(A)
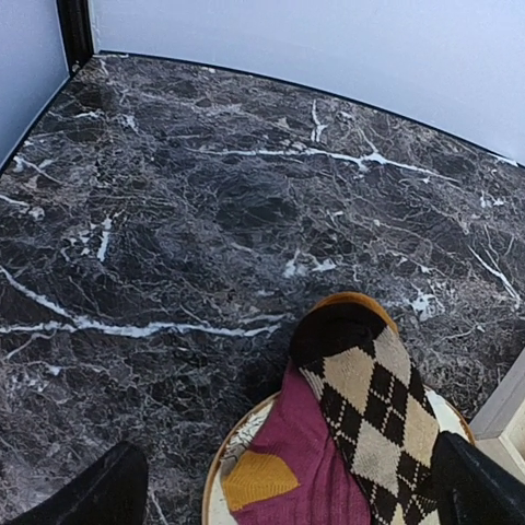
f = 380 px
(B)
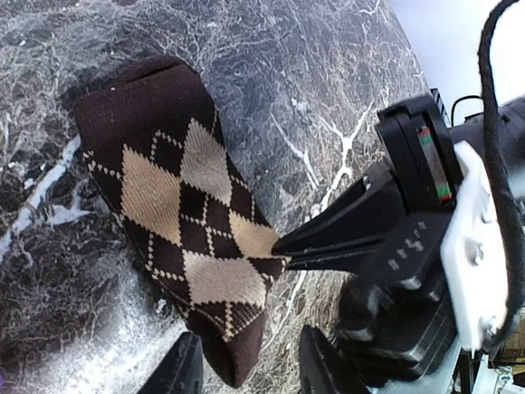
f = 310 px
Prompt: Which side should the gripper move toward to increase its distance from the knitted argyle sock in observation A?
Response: left

